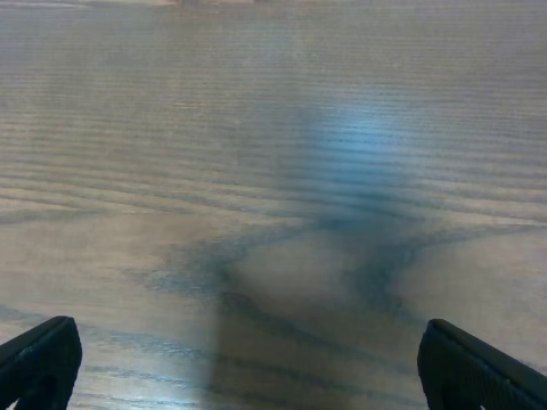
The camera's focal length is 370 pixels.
(1) What's the camera's distance to the spot at pixel (472, 187)? Measure in inches. Number only.
Solution: 8.6
(2) The spot at pixel (488, 384) is how far from the camera? Measure in inches. Number only.
Solution: 2.8
(3) Camera distance of the spot at pixel (76, 249)? Measure in inches. Number only.
Solution: 8.2
(4) closer one? the spot at pixel (473, 73) / the spot at pixel (323, 285)
Solution: spot at pixel (323, 285)
(5) How much is the distance from the spot at pixel (472, 187) to the spot at pixel (488, 384)? Measure in inches. Number only.
Solution: 6.6
(6) What depth would a depth sensor at the camera report for the spot at pixel (386, 173)? Measure in inches. Number only.
Solution: 8.8
(7) In the actual world, the spot at pixel (76, 249) is how far from the spot at pixel (386, 173)? Measure in inches. Number only.
Solution: 7.4
(8) What's the camera's distance to the spot at pixel (49, 195)? Measure in inches. Number only.
Solution: 8.8
